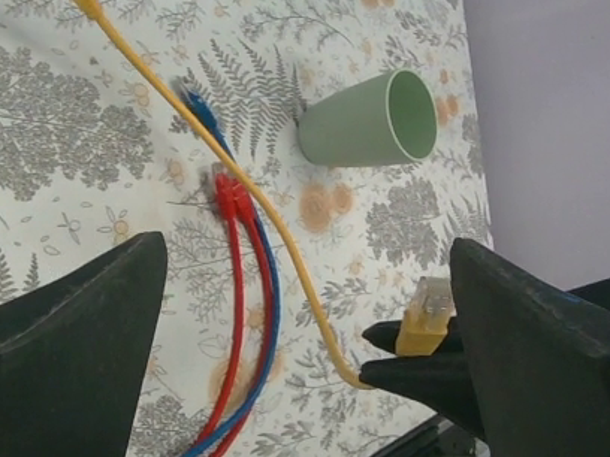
- Relative to the gripper, is the green cup on the right or the left in this photo?
- right
- To head to the green cup, should the yellow plug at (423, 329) move down or up in the image?
- up
- Judging by depth from the camera, is the yellow plug closer or farther than the green cup?
- closer
- Should the robot shift its gripper right or left to close the space between the gripper and the yellow plug?
- right
